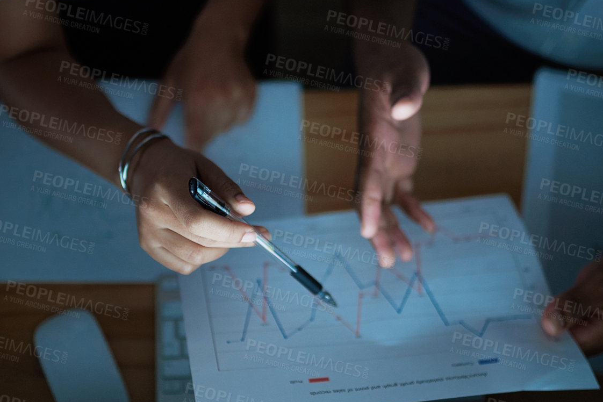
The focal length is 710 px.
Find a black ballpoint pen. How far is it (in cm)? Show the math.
Position in the image: (260, 239)
Opposite edges: (188, 181), (335, 304)
Span in the image = √((335 − 188)² + (304 − 181)²) = 192 px
Real span ≈ 13.4 cm
Depth = focal length × real span ÷ span in the image = 710 × 13.4 ÷ 192 = 49.6 cm
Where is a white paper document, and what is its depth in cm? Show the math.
Position in the image: (377, 318)
Opposite edges: (187, 336), (544, 299)
Span in the image = √((544 − 187)² + (336 − 299)²) = 359 px
Real span ≈ 28.1 cm
Depth = focal length × real span ÷ span in the image = 710 × 28.1 ÷ 359 = 55.6 cm
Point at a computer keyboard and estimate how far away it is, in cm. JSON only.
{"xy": [171, 353], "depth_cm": 55.0}
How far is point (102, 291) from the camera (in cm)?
57.9
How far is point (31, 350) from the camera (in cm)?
55.4
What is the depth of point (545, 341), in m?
0.56
